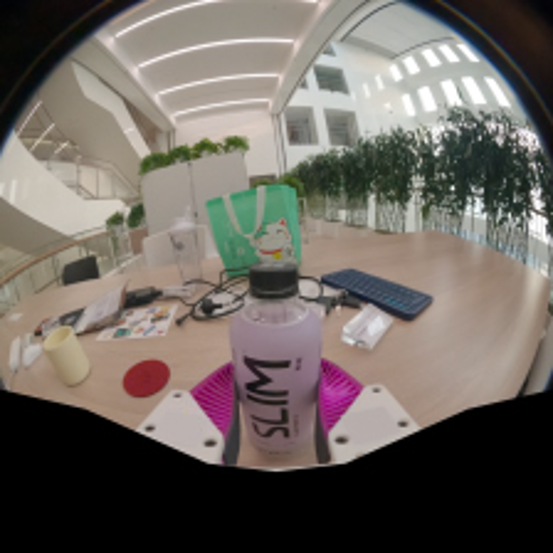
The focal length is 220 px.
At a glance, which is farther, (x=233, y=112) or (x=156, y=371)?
(x=233, y=112)

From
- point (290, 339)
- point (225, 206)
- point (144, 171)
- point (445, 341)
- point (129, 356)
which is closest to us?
point (290, 339)

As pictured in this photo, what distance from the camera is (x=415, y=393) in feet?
0.63

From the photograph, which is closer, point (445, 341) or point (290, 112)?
point (445, 341)

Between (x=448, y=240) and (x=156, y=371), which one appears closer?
(x=156, y=371)

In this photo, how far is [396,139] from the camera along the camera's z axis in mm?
2076

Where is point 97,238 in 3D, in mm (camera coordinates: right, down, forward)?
(-3717, -764, 3189)

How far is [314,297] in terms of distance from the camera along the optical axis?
18.52 inches

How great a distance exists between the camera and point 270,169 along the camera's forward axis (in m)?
5.64

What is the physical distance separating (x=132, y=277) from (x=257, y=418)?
38.99 inches

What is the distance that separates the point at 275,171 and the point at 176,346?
618.0cm

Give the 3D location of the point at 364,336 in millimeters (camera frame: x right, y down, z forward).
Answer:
(132, 94, 302)

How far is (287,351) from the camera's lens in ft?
0.32

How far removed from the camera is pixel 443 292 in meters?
0.41

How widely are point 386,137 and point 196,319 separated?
3.08 m

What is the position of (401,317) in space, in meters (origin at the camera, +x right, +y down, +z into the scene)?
(0.232, 0.079, 0.354)

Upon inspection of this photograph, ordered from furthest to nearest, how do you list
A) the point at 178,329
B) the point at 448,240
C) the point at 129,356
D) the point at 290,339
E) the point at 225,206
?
the point at 448,240, the point at 225,206, the point at 178,329, the point at 129,356, the point at 290,339

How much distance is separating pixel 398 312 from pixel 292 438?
33.2 centimetres

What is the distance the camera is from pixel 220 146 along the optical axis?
2684 mm

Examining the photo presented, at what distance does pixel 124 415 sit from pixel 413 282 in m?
0.67

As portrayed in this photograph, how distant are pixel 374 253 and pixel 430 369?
645 mm

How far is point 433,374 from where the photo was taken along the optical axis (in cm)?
20.9

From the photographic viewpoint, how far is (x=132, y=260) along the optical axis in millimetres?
3033
